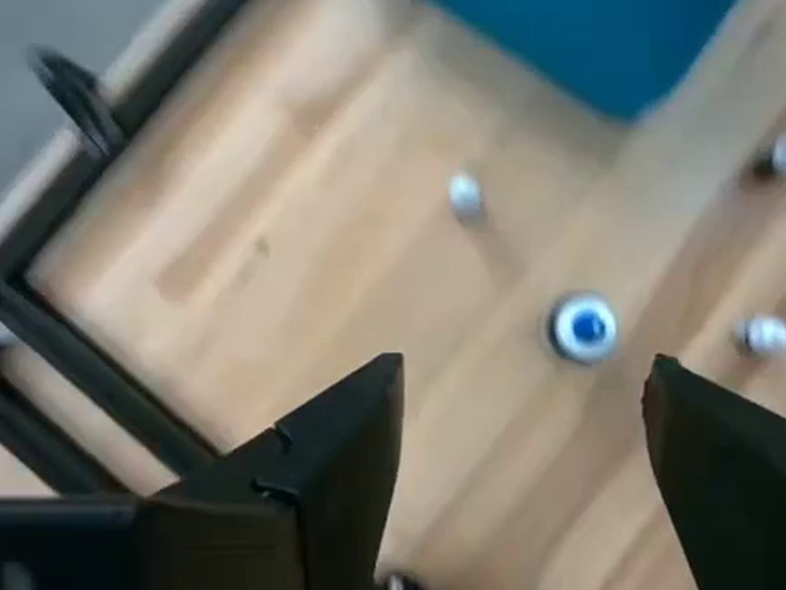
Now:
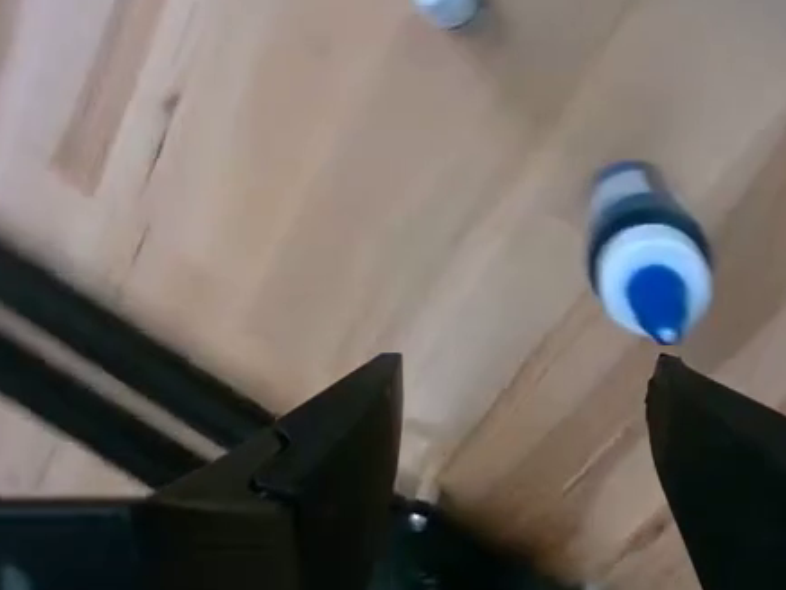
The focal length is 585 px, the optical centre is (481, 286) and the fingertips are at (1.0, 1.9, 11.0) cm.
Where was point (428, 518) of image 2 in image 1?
[406, 589]
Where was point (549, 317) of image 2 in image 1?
[507, 414]
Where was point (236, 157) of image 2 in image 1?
[300, 285]
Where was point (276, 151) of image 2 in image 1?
[330, 284]
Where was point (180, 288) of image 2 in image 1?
[227, 383]
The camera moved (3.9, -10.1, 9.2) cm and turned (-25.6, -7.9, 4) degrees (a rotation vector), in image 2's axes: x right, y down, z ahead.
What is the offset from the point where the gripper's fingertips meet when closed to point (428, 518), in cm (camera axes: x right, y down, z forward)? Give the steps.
In image 1: (406, 589)
Lens distortion: small
Without the rotation = (406, 589) rotated by (25.6, 7.9, -4) degrees = (502, 304)
Disparity in y = 304 - 518 = -214 px
Pixels from centre = 304 - 286 = 18 px
Depth = (focal length * move down - pixels from centre * move ahead) / disparity = (585 * (-10.1) - 18 * 9.2) / (-214) = (-5908.5 - 165.6) / (-214) = -6074.1 / (-214) = 28.4 cm
Right of the camera = (x - centre x) * depth / focal length = (428 - 481) * 28.4 / 585 = -2.6 cm
Down from the camera = (y - centre y) * depth / focal length = (518 - 286) * 28.4 / 585 = 11.3 cm
Offset = (right, down, depth) - fingertips = (-2.6, 11.3, 28.4) - (1.0, 1.9, 11.0) = (-3.6, 9.4, 17.4) cm
Is that point where the fingertips would close? no
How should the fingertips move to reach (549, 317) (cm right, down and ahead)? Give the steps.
In image 1: (507, 414)
Lens distortion: small
Without the rotation = (507, 414) rotated by (25.6, 7.9, -4) degrees = (590, 143)
Disparity in y = 143 - 317 = -174 px
Pixels from centre = 143 - 286 = -143 px
Depth = (focal length * move down - pixels from centre * move ahead) / disparity = (585 * (-10.1) - (-143) * 9.2) / (-174) = (-5908.5 - (-1315.6)) / (-174) = -4592.9 / (-174) = 26.4 cm
Right of the camera = (x - centre x) * depth / focal length = (549 - 481) * 26.4 / 585 = 3.1 cm
Down from the camera = (y - centre y) * depth / focal length = (317 - 286) * 26.4 / 585 = 1.4 cm
Offset = (right, down, depth) - fingertips = (3.1, 1.4, 26.4) - (1.0, 1.9, 11.0) = (2.1, -0.5, 15.4) cm
Is that point where the fingertips would close? no
